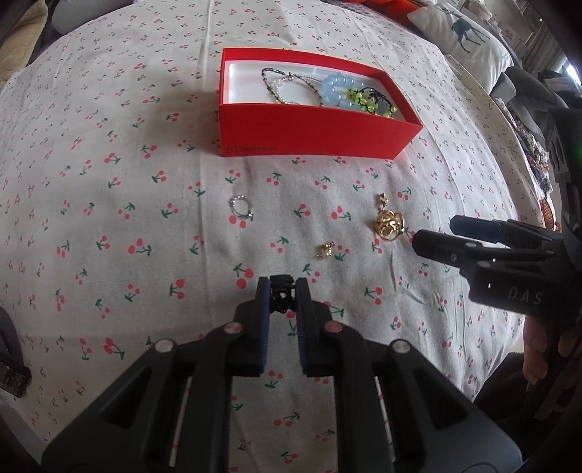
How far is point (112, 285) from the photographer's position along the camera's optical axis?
0.393 feet

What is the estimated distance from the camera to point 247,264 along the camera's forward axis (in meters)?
0.15

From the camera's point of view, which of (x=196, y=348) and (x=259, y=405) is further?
(x=259, y=405)

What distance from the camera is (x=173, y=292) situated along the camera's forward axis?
0.13 m

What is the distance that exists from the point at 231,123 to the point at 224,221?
2.71 inches

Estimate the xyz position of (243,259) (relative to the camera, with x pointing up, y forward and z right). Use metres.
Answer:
(-0.020, 0.147, -0.025)

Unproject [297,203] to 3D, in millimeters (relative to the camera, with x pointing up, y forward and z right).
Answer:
(20, 170, 12)

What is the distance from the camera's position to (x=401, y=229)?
180mm

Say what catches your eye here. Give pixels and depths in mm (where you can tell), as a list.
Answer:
- deer-print pillow [469, 33]
- silver ring [240, 206]
- red box [309, 127]: 156 mm
- small gold stud [325, 250]: 162 mm

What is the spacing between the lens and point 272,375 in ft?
0.40

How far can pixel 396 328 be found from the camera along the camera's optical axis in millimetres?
144

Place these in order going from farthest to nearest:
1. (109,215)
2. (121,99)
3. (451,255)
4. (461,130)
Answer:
(461,130)
(121,99)
(109,215)
(451,255)

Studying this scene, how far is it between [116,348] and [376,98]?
0.966ft

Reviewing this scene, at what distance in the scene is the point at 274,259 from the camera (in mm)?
152

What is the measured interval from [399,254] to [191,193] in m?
0.17

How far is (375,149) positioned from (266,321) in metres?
0.18

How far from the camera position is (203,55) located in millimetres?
204
